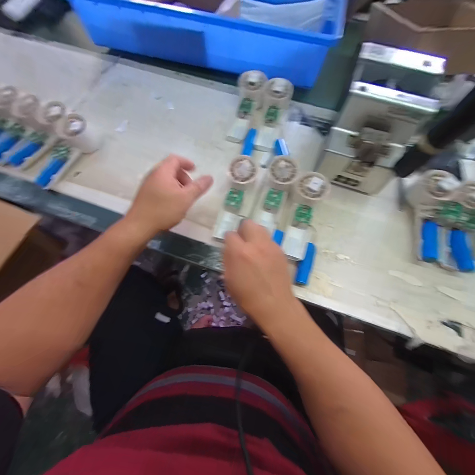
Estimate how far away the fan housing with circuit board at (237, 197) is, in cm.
38.6
